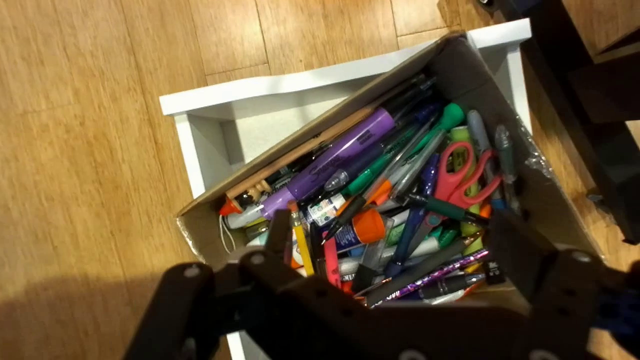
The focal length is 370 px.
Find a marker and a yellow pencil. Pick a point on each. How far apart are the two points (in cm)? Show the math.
Marker: at (387, 119), depth ≈ 26.7 cm
Yellow pencil: at (305, 259), depth ≈ 29.6 cm
Gap across the image ≈ 12.4 cm
Depth gap = 29.6 − 26.7 = 2.9 cm
Straight-line distance = √(gap across the image² + depth gap²) = √(12.4² + 2.9²) = 12.7 cm
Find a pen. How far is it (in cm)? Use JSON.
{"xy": [412, 274], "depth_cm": 30.1}
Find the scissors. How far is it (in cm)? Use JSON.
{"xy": [452, 185], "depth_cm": 29.2}
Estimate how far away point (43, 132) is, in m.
0.78
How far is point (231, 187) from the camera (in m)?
0.27
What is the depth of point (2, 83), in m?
0.77
